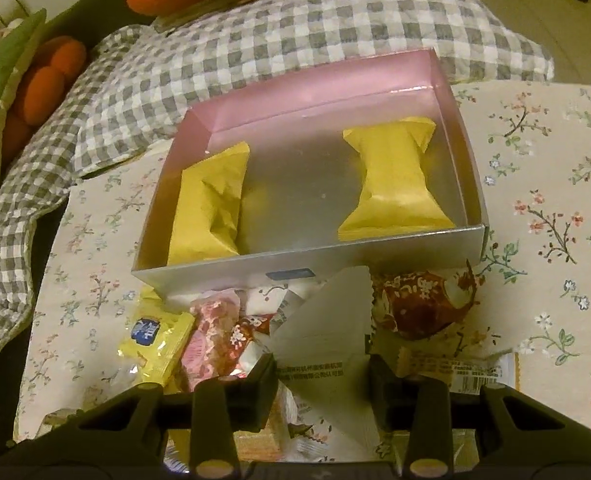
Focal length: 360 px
[request] Is pixel (85, 214) located more distant from the camera compared to pixel (419, 241)? Yes or no?
[reply] Yes
[request] Depth to pixel (286, 70), please. [cm]
[reply] 34.6 centimeters
[request] What's the straight distance from pixel (61, 156) over to pixel (188, 63), in cm?
[reply] 25.3 centimeters
[request] i need the depth for pixel (188, 63)
[cm]
[reply] 37.3 centimeters
[request] Given pixel (61, 156) and pixel (553, 448), return the one farther from the camera.
[reply] Pixel (61, 156)
